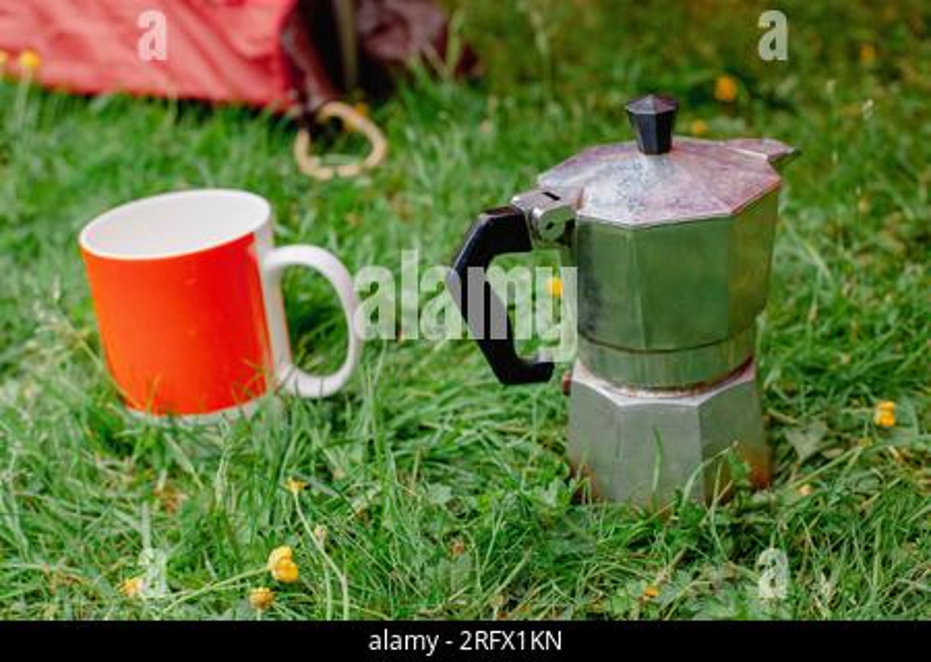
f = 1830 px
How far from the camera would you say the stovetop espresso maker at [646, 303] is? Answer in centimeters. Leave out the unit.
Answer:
69.5
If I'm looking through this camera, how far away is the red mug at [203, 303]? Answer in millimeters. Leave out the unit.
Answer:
779
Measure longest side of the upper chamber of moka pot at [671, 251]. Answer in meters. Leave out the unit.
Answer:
0.108
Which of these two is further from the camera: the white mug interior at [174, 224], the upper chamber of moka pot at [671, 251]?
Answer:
white mug interior
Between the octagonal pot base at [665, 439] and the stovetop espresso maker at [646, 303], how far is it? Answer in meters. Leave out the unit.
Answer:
0.063
